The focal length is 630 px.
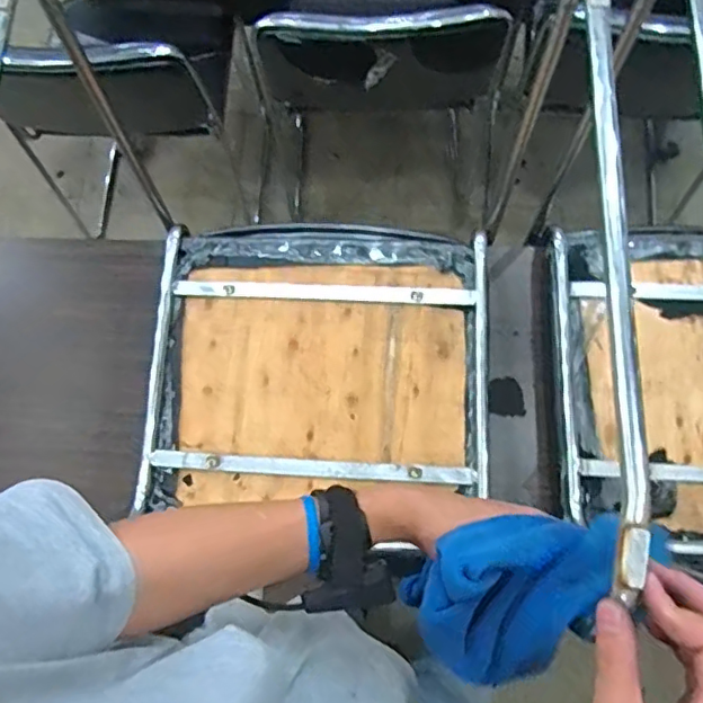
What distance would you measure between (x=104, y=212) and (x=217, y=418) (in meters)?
1.254

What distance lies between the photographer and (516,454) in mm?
816

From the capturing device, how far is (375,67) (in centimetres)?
111.8

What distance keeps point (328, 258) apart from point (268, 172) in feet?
3.328

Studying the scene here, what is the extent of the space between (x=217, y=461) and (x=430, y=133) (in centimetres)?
127.0

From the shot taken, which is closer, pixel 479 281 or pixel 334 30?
pixel 479 281

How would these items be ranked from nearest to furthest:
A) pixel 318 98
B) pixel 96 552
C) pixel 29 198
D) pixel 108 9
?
1. pixel 96 552
2. pixel 318 98
3. pixel 108 9
4. pixel 29 198

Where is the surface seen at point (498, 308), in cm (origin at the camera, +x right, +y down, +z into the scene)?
(20.0, -5.9, 85.7)

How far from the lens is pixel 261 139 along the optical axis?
5.767ft

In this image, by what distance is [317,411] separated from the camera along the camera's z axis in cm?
78.6

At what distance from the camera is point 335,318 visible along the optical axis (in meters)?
0.812

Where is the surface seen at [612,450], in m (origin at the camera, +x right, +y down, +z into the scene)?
(0.311, 0.117, 0.757)

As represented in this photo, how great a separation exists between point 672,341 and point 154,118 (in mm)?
1038

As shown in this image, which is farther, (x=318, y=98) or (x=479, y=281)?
(x=318, y=98)

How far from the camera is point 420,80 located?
1.735 meters

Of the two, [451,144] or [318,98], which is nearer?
[318,98]

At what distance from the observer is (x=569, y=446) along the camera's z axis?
747 mm

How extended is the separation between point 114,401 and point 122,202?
3.796ft

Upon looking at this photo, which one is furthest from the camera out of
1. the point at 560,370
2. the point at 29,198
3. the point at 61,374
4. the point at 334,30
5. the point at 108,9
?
the point at 29,198

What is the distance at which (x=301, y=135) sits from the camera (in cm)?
174.4

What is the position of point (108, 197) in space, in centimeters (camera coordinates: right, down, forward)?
(-70.4, -44.6, 180.4)

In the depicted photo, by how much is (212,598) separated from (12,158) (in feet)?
4.673

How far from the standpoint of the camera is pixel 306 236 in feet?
2.823
